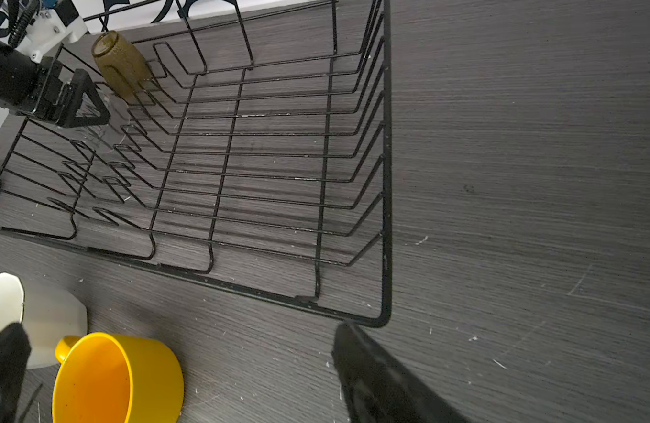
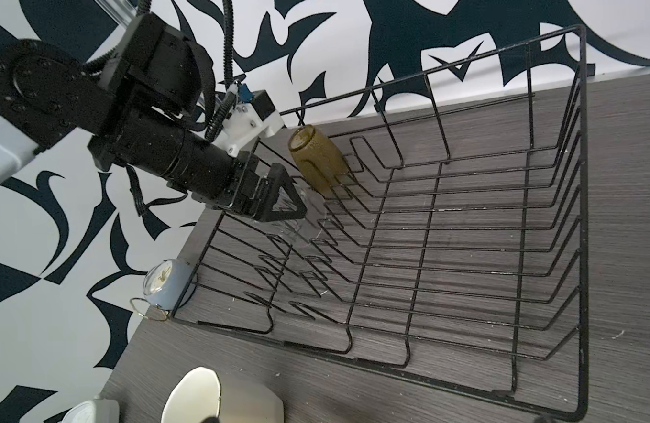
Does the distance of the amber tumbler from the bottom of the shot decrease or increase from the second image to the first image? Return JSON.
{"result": "increase"}
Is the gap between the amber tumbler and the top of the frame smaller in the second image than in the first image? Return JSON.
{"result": "no"}
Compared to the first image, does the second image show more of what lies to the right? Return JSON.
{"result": "no"}
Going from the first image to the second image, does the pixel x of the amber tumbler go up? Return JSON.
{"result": "yes"}
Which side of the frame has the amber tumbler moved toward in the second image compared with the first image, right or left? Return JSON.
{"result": "right"}
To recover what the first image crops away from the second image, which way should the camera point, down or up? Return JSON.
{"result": "up"}
